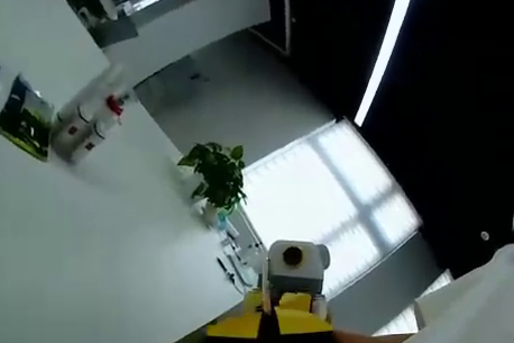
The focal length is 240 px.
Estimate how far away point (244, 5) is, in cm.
222.2
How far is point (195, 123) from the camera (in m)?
2.919
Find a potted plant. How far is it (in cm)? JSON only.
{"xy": [214, 162], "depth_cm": 106.2}
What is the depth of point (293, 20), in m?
2.463
